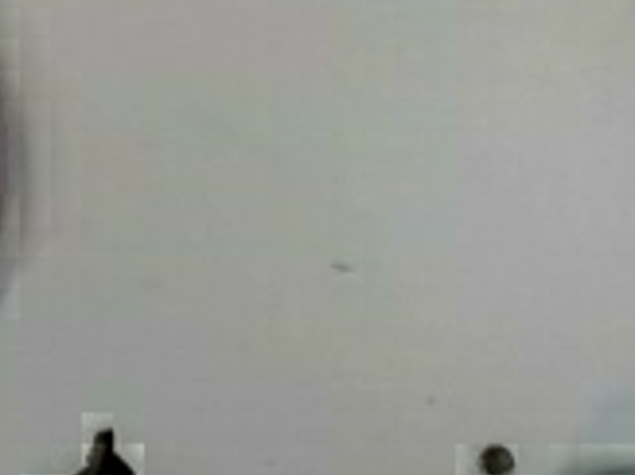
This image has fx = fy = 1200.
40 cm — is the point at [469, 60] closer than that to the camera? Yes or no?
no
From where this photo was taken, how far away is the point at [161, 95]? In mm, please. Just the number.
610
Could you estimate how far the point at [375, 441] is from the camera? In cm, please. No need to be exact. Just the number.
61
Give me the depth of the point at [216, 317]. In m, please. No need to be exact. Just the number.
0.61
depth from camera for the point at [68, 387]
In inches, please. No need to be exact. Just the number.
23
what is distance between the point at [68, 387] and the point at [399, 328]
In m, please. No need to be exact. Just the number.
0.17
